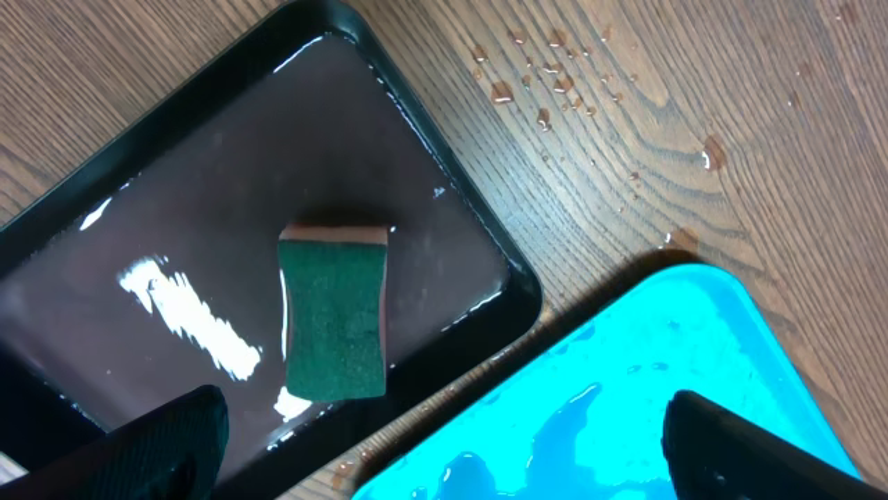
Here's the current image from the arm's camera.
| fingertip advance needed to reach the green sponge near [333, 313] | 12 cm |
| the green sponge near [333, 313] L/R of the gripper | Left |
